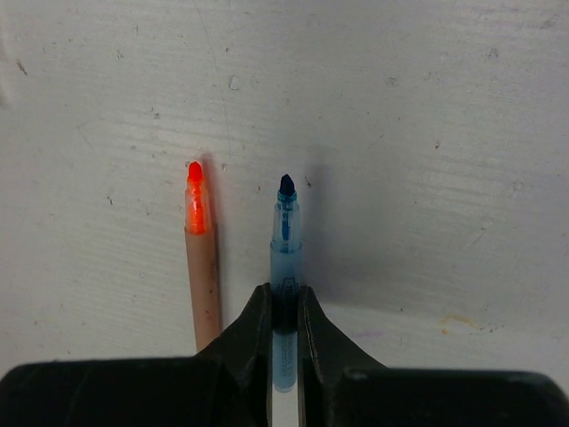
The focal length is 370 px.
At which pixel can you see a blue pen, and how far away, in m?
(285, 240), 0.125 m

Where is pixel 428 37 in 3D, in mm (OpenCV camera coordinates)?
(39, -48, 100)

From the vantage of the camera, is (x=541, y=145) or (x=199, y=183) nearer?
(x=541, y=145)

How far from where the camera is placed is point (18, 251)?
6.79 inches

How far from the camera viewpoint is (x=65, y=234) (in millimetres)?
161

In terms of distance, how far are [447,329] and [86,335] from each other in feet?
0.58

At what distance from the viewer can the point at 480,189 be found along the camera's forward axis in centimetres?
11.6

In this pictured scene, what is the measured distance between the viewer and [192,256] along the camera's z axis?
5.58 inches

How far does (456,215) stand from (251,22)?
88 millimetres

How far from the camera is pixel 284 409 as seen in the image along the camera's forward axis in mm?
189

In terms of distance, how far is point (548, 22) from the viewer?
0.306 feet

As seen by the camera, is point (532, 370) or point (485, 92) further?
point (532, 370)

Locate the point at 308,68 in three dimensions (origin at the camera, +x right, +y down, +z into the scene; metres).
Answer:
(0.007, -0.043, 0.110)

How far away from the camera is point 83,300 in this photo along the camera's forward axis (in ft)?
0.59

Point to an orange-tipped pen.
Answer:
[203,265]

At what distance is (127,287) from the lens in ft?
0.55

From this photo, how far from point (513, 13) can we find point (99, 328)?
8.31 inches

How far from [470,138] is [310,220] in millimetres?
58
